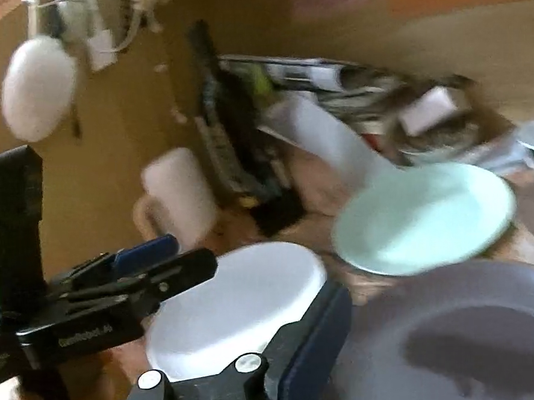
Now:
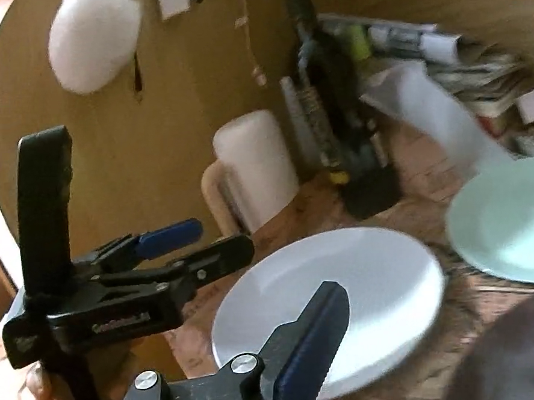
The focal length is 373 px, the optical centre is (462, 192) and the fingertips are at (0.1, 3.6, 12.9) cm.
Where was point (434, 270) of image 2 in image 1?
[319, 274]
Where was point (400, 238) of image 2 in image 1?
[295, 249]
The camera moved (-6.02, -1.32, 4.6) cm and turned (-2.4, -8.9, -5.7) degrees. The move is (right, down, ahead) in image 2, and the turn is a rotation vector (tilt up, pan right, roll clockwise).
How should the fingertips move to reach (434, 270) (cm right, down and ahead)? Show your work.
In image 1: (319, 274)
Lens distortion: too large to triangulate
Estimated depth ≈ 27.2 cm
Right of the camera = (x − centre x) × depth ÷ focal length = (434 − 462) × 27.2 ÷ 373 = -2.0 cm
Down from the camera = (y − centre y) × depth ÷ focal length = (270 − 192) × 27.2 ÷ 373 = 5.7 cm
Offset = (right, down, depth) − fingertips = (-2.0, 5.7, 27.2) − (0.1, 3.6, 12.9) = (-2.1, 2.1, 14.3) cm
Would closing now pinch that exact spot? no
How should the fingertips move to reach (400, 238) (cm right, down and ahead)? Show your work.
In image 1: (295, 249)
Lens distortion: too large to triangulate
Estimated depth ≈ 31.8 cm
Right of the camera = (x − centre x) × depth ÷ focal length = (400 − 462) × 31.8 ÷ 373 = -5.3 cm
Down from the camera = (y − centre y) × depth ÷ focal length = (238 − 192) × 31.8 ÷ 373 = 3.9 cm
Offset = (right, down, depth) − fingertips = (-5.3, 3.9, 31.8) − (0.1, 3.6, 12.9) = (-5.4, 0.3, 18.9) cm
Would closing now pinch that exact spot? no
